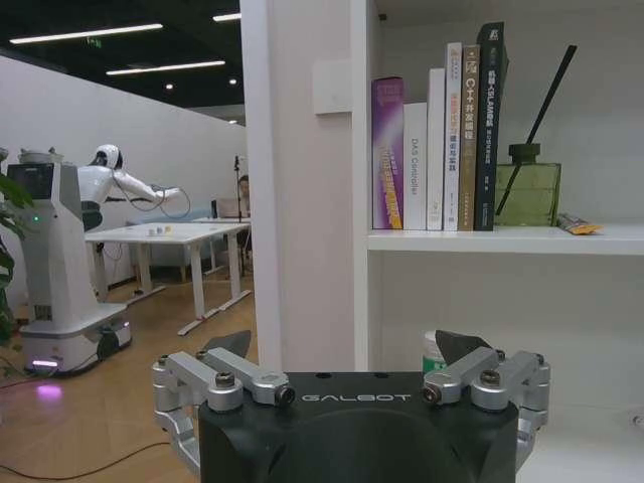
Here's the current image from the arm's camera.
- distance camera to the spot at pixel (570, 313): 69.5 cm.
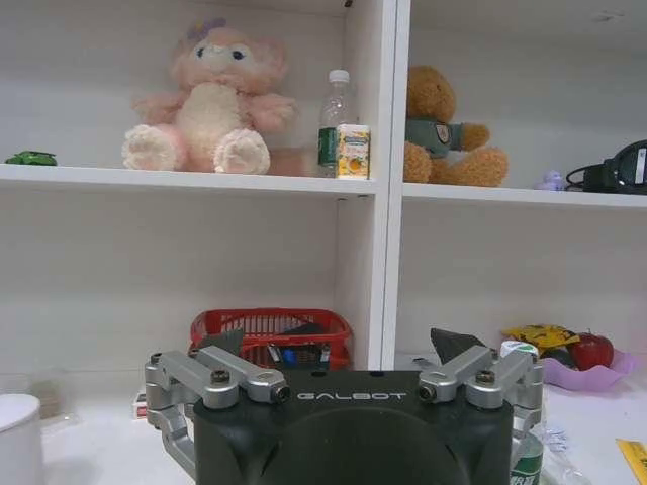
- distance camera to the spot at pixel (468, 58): 79.2 cm.
